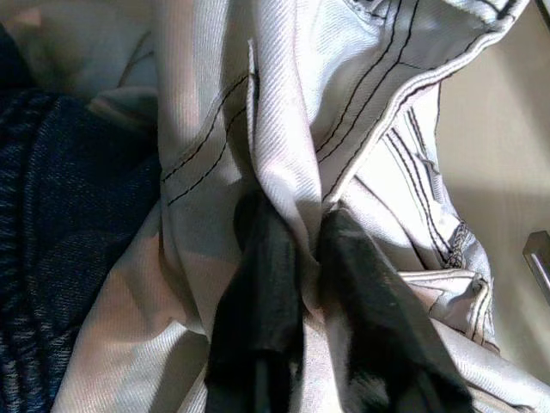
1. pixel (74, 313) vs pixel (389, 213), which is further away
pixel (389, 213)
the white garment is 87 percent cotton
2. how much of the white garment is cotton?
87 percent
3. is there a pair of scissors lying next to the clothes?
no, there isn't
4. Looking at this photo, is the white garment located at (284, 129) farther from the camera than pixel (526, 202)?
no
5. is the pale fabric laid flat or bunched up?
it's bunched up and creased, with a fold pinched up in the middle.
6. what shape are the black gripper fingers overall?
long and narrowing toward the tips
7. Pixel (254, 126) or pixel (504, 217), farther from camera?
pixel (504, 217)
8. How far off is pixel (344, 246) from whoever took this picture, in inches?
2.8
